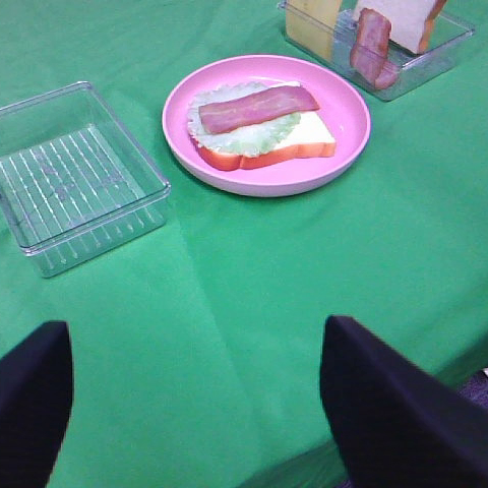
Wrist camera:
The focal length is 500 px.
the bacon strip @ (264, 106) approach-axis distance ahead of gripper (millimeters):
427
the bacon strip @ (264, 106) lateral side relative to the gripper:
right
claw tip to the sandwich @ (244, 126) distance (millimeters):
411
